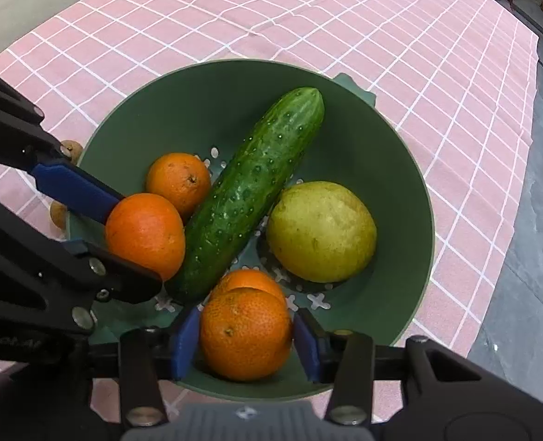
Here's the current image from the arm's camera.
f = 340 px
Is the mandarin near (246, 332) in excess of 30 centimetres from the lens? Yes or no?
No.

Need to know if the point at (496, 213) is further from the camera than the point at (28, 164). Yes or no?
Yes.

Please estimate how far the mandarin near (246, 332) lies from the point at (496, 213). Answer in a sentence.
The mandarin near (246, 332) and the point at (496, 213) sit about 29.2 centimetres from each other.

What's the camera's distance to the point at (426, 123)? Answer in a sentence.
Judging by eye, the point at (426, 123) is 32.7 centimetres from the camera.

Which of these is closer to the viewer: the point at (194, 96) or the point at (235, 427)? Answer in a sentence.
The point at (194, 96) and the point at (235, 427) differ in depth, and the closer of them is the point at (235, 427).

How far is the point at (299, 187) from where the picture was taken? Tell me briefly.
The scene depth at the point at (299, 187) is 20.5 centimetres.

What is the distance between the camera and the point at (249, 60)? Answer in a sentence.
The estimated depth of the point at (249, 60) from the camera is 20.6 centimetres.

